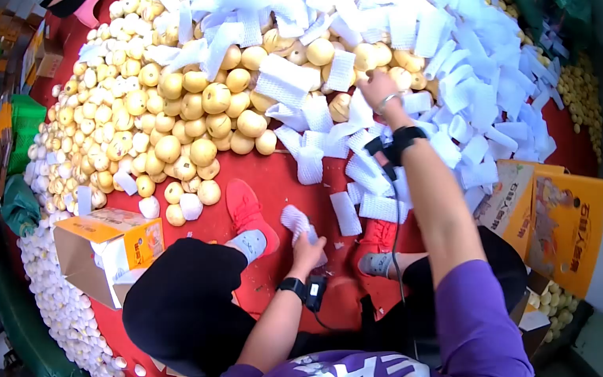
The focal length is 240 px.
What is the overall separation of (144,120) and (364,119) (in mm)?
601

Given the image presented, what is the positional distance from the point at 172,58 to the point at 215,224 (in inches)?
18.89

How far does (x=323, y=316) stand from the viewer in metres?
0.49

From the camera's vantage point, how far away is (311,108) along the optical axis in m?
0.56

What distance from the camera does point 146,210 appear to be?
2.139 feet

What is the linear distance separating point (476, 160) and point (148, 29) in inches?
42.87

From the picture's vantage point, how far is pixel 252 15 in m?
0.43

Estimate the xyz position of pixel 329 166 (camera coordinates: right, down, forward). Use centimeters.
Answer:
(7.5, -6.0, 64.8)

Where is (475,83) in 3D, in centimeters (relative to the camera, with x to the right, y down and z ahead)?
(43.3, -26.6, 44.8)

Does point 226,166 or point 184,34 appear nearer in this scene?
point 184,34

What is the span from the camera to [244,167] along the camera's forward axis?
2.200 ft

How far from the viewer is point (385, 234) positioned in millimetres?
592

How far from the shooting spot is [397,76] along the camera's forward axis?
1.693 ft

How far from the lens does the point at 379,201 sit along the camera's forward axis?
58.5cm

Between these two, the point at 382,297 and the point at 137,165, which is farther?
the point at 382,297

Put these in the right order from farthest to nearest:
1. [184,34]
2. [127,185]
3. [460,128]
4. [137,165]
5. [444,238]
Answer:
[127,185] > [137,165] > [460,128] > [184,34] > [444,238]

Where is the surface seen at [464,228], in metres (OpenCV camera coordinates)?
(0.201, 0.048, 0.248)

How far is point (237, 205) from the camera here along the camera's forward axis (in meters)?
0.63

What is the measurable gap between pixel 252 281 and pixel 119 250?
40.8cm

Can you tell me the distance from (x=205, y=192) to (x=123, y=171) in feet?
1.07

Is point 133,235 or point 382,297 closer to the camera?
point 133,235

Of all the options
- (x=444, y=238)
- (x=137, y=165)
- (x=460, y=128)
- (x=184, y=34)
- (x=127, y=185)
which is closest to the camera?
(x=444, y=238)

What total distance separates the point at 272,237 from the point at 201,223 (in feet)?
0.76
